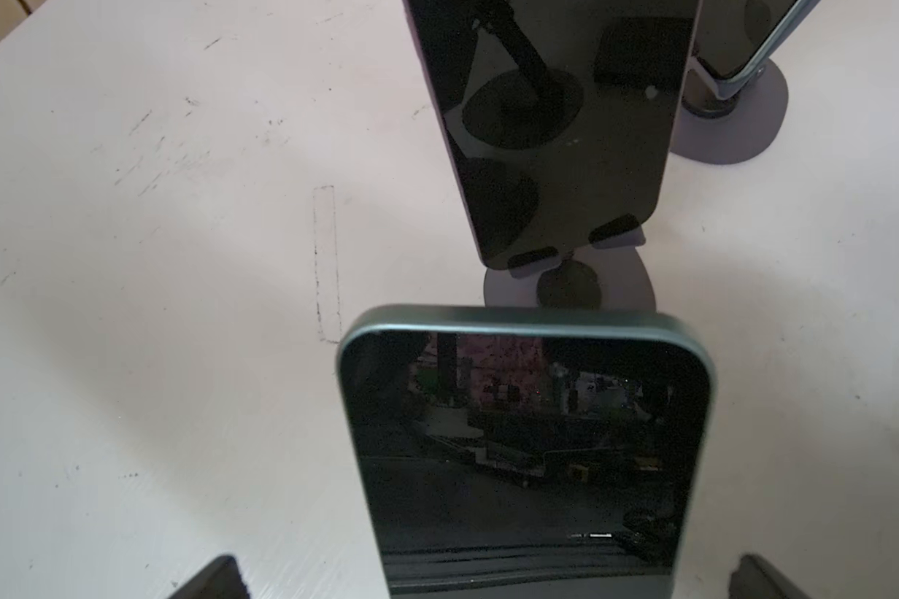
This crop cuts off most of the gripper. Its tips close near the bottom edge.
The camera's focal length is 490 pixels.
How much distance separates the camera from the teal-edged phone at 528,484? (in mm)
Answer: 105 mm
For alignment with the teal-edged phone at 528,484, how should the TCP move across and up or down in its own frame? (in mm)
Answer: 10 mm to the right / 8 mm up
